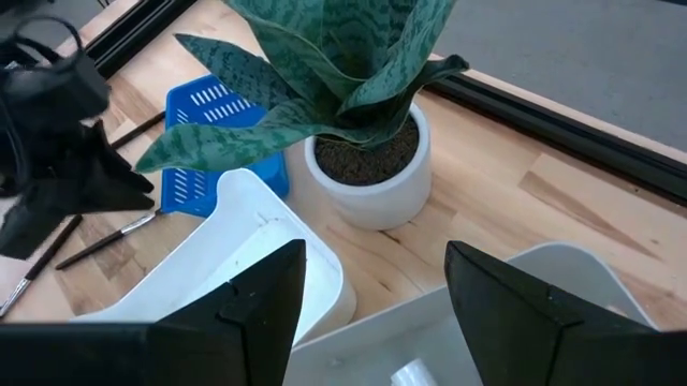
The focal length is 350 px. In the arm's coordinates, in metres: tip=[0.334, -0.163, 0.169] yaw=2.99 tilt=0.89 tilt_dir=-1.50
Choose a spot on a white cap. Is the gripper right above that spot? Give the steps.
White cap: pixel (413, 370)
Going straight down, the gripper lands at: (414, 321)
Offset right in the picture ≈ -0.005 m
Offset up in the picture ≈ -0.027 m
Picture right, in the arm's axes = (cos(yaw), sin(yaw)) = (cos(2.99), sin(2.99)) = (-0.989, 0.151)
Picture up, in the arm's axes = (-sin(yaw), cos(yaw)) = (-0.151, -0.989)
Move = offset right × picture right + offset up × picture up = -0.005 × (-0.989, 0.151) + (-0.027) × (-0.151, -0.989) = (0.009, 0.026) m
Goal = tip + move = (0.334, -0.163) + (0.009, 0.026) = (0.343, -0.137) m
Distance to move = √(0.009² + 0.026²) = 0.028 m
Lined up (within 0.02 m)? 0.028 ≥ 0.02, so no
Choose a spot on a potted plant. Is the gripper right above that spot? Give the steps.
Potted plant: pixel (341, 78)
Going straight down, the gripper lands at: (414, 321)
Offset right in the picture ≈ -0.015 m
Offset up in the picture ≈ 0.094 m
Picture right, in the arm's axes = (cos(yaw), sin(yaw)) = (cos(2.99), sin(2.99)) = (-0.989, 0.151)
Picture up, in the arm's axes = (-sin(yaw), cos(yaw)) = (-0.151, -0.989)
Move = offset right × picture right + offset up × picture up = -0.015 × (-0.989, 0.151) + 0.094 × (-0.151, -0.989) = (0.001, -0.095) m
Goal = tip + move = (0.334, -0.163) + (0.001, -0.095) = (0.335, -0.258) m
Distance to move = √(0.001² + (-0.095)²) = 0.095 m
Lined up (within 0.02 m)? 0.095 ≥ 0.02, so no
